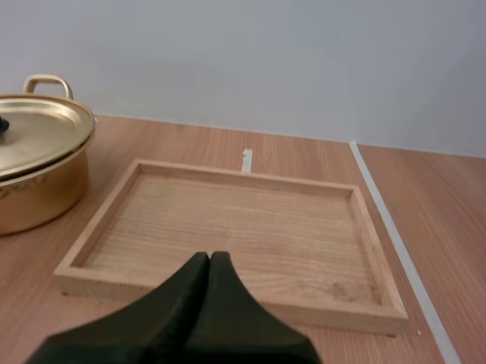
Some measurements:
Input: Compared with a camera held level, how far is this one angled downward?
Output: 37°.
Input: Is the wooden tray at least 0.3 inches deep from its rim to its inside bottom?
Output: Yes.
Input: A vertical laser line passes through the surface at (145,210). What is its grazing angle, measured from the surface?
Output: 90°.
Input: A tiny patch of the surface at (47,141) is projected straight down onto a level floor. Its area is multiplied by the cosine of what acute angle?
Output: 7°.
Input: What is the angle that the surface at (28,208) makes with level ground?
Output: 78°.
